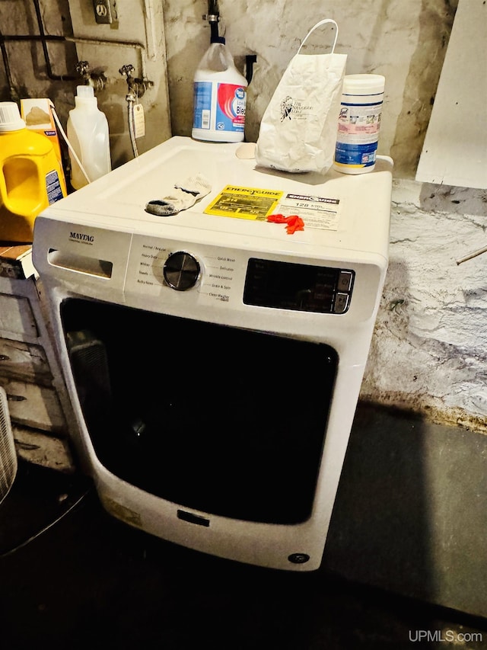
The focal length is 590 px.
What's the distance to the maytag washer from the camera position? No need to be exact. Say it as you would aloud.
One hundred twenty-seven centimetres
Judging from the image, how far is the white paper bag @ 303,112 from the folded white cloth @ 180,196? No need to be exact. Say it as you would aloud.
Thirty-nine centimetres
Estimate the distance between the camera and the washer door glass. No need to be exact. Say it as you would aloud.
One hundred forty-one centimetres
